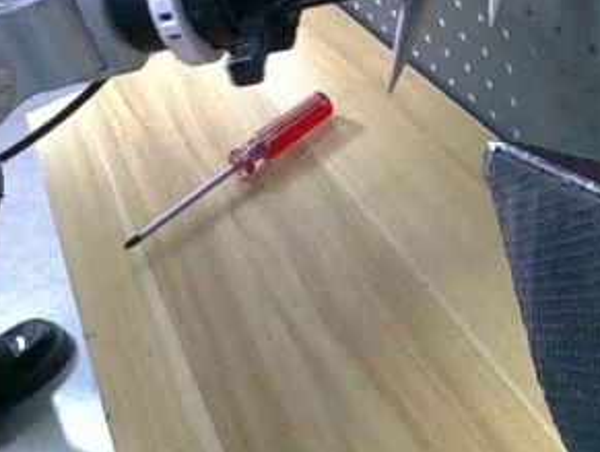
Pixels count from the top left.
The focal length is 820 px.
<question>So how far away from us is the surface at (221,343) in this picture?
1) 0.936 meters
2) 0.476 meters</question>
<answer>2</answer>
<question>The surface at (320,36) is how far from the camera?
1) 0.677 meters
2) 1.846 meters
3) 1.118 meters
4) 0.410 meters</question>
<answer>1</answer>
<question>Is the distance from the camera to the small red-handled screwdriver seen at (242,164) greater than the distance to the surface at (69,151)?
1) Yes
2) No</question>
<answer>2</answer>
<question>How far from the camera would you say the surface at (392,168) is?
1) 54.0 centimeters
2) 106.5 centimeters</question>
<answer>1</answer>
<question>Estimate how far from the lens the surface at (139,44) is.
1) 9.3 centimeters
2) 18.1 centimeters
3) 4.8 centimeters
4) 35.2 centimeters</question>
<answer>4</answer>
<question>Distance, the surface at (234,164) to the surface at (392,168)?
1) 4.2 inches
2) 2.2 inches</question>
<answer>1</answer>
